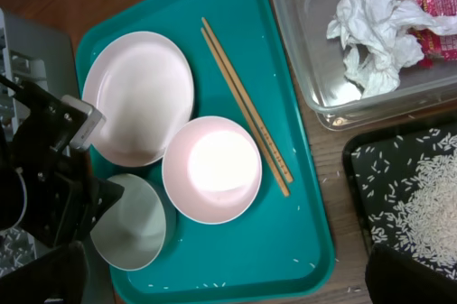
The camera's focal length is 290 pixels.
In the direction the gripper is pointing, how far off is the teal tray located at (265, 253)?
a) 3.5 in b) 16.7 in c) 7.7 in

c) 7.7 in

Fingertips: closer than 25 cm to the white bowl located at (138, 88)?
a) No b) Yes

a) No

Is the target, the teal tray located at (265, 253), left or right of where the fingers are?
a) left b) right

b) right

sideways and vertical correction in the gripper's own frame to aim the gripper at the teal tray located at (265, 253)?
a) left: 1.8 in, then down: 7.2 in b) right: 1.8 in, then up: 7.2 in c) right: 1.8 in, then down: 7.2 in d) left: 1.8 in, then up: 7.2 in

c) right: 1.8 in, then down: 7.2 in

